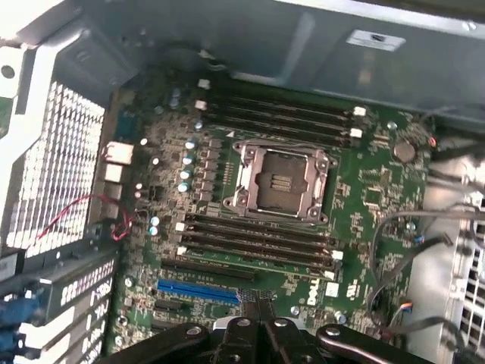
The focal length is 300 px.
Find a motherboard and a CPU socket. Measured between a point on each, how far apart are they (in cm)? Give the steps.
Motherboard: at (261, 189), depth: about 29.0 cm
CPU socket: at (282, 176), depth: about 29.1 cm
Gap in the image plane: about 2.4 cm
Depth gap = 29.1 - 29.0 = 0.1 cm
Distance = sqrt(gap in the image plane^2 + depth gap^2) = sqrt(2.4^2 + 0.1^2) = 2.4 cm
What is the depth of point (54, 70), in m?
0.160
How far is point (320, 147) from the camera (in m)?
0.289
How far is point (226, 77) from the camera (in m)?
0.292
